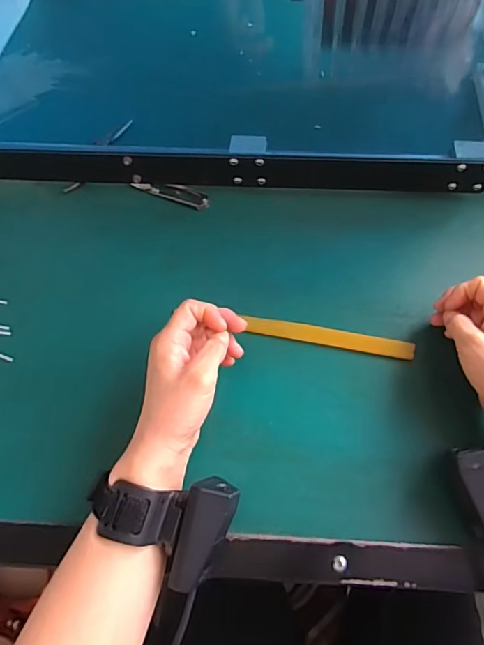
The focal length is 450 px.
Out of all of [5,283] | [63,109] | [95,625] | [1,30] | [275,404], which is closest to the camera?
[95,625]

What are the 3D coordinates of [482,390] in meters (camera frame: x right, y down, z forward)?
(0.189, 0.051, 0.343)

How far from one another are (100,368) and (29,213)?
0.210 m

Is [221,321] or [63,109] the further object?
[63,109]

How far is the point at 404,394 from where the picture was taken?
0.404m

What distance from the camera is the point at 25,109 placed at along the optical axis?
578 millimetres

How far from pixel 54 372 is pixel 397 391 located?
0.322 m

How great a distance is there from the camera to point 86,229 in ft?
1.655

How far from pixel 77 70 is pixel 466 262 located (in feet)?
1.833

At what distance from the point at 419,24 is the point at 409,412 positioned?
425 millimetres

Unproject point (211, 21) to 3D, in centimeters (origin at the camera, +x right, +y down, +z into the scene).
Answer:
(-4.3, -45.2, 64.3)

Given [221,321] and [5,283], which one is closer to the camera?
[221,321]

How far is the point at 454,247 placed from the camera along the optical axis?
46.1cm

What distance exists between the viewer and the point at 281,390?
41.7cm

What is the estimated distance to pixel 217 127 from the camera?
580mm

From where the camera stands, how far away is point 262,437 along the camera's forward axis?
1.328 feet

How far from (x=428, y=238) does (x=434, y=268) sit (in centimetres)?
3.5

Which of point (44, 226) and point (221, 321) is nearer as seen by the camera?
point (221, 321)

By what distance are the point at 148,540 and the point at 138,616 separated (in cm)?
5.1

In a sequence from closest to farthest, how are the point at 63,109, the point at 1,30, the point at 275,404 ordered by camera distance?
the point at 275,404 < the point at 63,109 < the point at 1,30

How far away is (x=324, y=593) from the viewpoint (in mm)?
643

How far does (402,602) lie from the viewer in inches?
19.10

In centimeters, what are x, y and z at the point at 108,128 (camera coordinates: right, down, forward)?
(-16.3, -24.6, 56.8)
